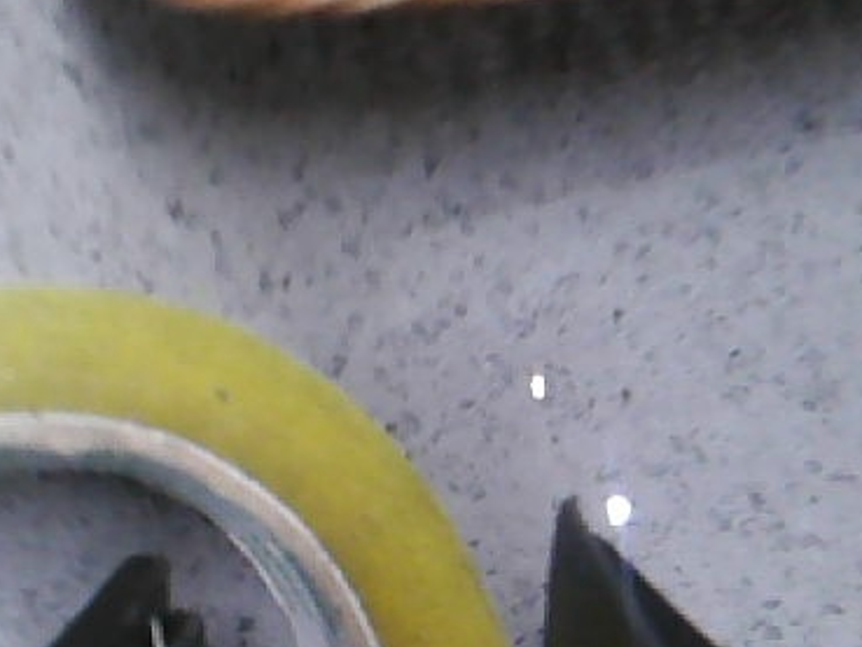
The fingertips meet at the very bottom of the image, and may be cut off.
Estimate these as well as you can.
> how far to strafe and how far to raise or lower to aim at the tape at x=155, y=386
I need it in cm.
Left by 2.5 cm, then up by 1.7 cm
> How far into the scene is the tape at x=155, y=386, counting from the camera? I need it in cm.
About 13.2 cm
